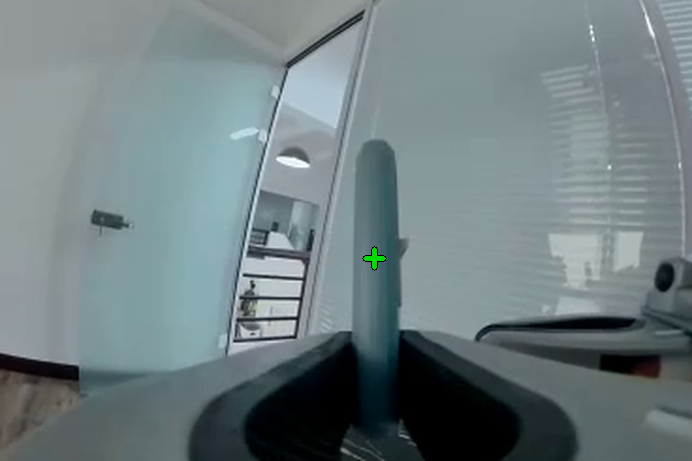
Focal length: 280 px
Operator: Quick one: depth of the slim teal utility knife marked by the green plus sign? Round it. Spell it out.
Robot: Eleven centimetres.
